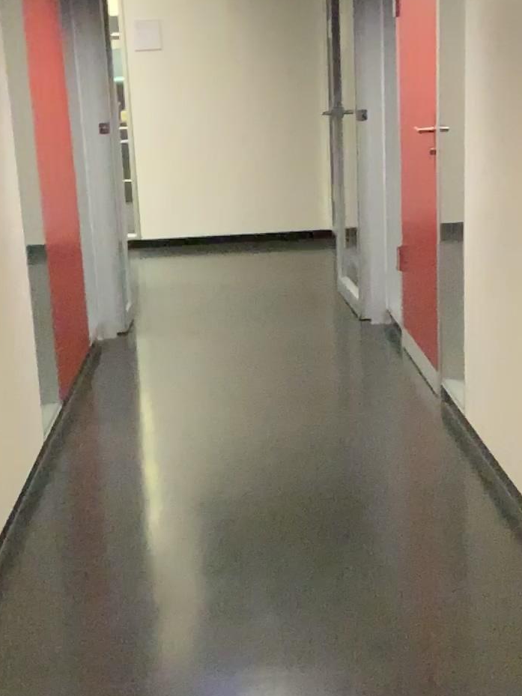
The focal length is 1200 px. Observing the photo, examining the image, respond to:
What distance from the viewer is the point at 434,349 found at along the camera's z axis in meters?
4.73

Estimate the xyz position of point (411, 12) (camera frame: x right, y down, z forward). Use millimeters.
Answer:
(612, -1366, 4905)

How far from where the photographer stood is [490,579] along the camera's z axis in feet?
10.0

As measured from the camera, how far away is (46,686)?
263cm

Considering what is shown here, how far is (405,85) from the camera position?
501cm

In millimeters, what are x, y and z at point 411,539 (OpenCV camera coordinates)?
(421, 538, 3343)

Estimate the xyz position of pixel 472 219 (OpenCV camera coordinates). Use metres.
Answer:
(0.63, -0.38, 3.54)

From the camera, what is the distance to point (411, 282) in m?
4.96

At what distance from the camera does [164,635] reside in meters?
2.85

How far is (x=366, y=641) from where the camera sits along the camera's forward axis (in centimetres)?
278

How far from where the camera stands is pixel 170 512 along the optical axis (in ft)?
12.0

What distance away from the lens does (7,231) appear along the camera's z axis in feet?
12.6
